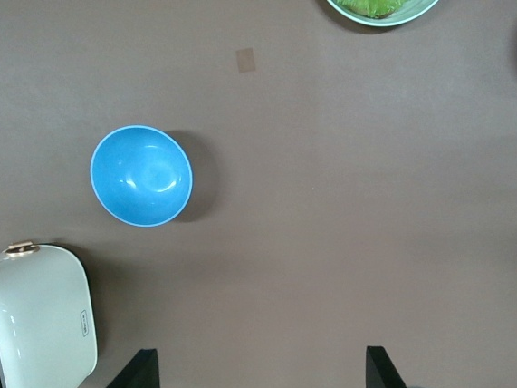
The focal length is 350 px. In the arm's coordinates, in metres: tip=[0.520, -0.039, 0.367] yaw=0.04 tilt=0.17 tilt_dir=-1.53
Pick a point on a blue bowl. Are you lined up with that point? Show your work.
Blue bowl: pixel (141, 174)
Going straight down, the gripper lands at: (279, 200)
Error right in the picture ≈ -0.198 m
Error up in the picture ≈ 0.045 m
Picture right, in the arm's axes = (cos(yaw), sin(yaw)) = (cos(0.04), sin(0.04)) = (0.999, 0.040)
Picture up, in the arm's axes = (-sin(yaw), cos(yaw)) = (-0.040, 0.999)
Move = error right × picture right + error up × picture up = -0.198 × (0.999, 0.040) + 0.045 × (-0.040, 0.999) = (-0.200, 0.037) m
Target = tip + move = (0.520, -0.039) + (-0.200, 0.037) = (0.320, -0.002) m
Length of the move = √((-0.200)² + 0.037²) = 0.203 m
Lined up (within 0.02 m)? 0.203 ≥ 0.02, so no
